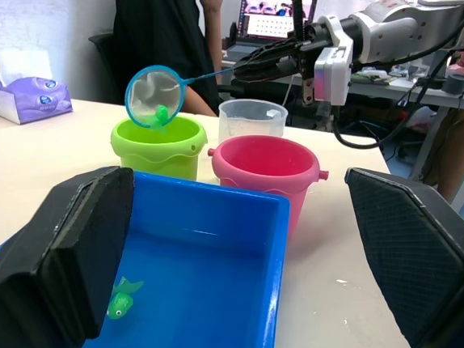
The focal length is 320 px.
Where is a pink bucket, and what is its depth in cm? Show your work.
Pixel: (273, 165)
Opposite edges: (228, 140), (305, 197)
Size in pixels = sqrt((305 - 228)**2 + (197 - 140)**2) = 96 px
Real size ~ 10.8 cm
Depth = focal length * real size / size in pixels = 320 * 10.8 / 96 = 36.0 cm
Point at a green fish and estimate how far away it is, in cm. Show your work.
Pixel: (122, 301)
Opposite edges: (111, 318), (130, 282)
Size in pixels = sqrt((130 - 111)**2 + (318 - 282)**2) = 41 px
Real size ~ 3.1 cm
Depth = focal length * real size / size in pixels = 320 * 3.1 / 41 = 24.2 cm
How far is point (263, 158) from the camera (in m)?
0.377
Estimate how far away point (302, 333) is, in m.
0.250
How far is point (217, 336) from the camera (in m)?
0.231
